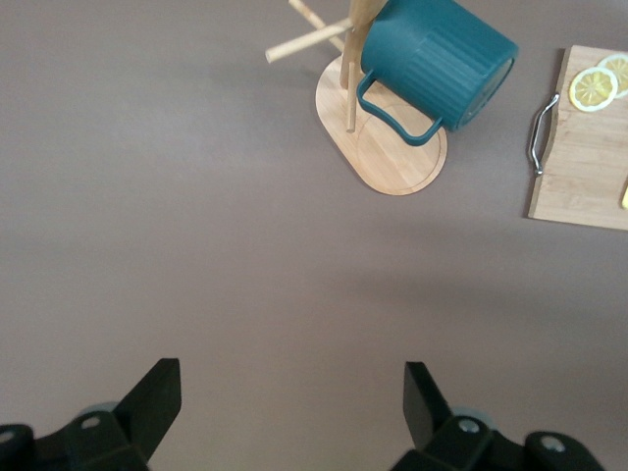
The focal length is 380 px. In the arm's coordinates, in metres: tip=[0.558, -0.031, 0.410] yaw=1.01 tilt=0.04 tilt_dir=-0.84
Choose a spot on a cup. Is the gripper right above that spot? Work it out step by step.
Cup: at (442, 58)
Going straight down, the gripper lands at: (313, 244)
Error right in the image ≈ 0.105 m
Error up in the image ≈ 0.177 m
Image right, in the arm's axes = (cos(yaw), sin(yaw)) = (cos(1.01), sin(1.01)) = (0.532, 0.847)
Image up, in the arm's axes = (-sin(yaw), cos(yaw)) = (-0.847, 0.532)
Move = error right * image right + error up * image up = 0.105 * (0.532, 0.847) + 0.177 * (-0.847, 0.532) = (-0.094, 0.183) m
New position = tip + move = (0.558, -0.031) + (-0.094, 0.183) = (0.464, 0.152) m
Length of the move = sqrt((-0.094)^2 + 0.183^2) = 0.206 m
Lined up (within 0.02 m)? 0.206 >= 0.02, so no
